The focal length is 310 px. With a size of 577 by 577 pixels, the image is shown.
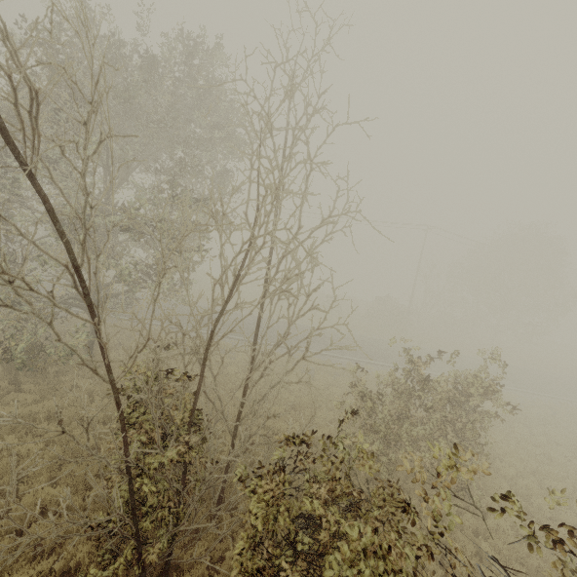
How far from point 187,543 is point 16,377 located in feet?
31.2

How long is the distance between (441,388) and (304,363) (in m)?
10.1

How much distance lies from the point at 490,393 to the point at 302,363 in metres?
10.9

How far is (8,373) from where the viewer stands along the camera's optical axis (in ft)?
38.1

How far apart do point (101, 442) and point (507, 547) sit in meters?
11.9

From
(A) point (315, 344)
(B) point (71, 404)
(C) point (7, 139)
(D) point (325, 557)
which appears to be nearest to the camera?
(C) point (7, 139)

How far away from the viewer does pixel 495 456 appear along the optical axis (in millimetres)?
13286

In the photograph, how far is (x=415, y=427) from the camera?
992 centimetres

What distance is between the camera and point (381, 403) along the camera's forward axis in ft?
35.0

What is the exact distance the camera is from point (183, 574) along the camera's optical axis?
6534 millimetres

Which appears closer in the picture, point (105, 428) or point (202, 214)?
point (105, 428)

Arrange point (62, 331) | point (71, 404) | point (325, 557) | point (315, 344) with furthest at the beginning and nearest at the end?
point (315, 344) → point (62, 331) → point (71, 404) → point (325, 557)

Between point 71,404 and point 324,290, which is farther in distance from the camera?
point 324,290

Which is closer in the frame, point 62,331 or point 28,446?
point 28,446

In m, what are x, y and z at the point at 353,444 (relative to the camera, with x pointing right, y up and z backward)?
(2.00, -4.83, -9.60)

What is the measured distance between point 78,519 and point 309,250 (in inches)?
307

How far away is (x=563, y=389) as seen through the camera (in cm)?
2455

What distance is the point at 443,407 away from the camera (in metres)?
10.1

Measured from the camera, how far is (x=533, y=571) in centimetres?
797

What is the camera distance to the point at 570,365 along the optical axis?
111 ft

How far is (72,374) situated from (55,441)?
371 cm
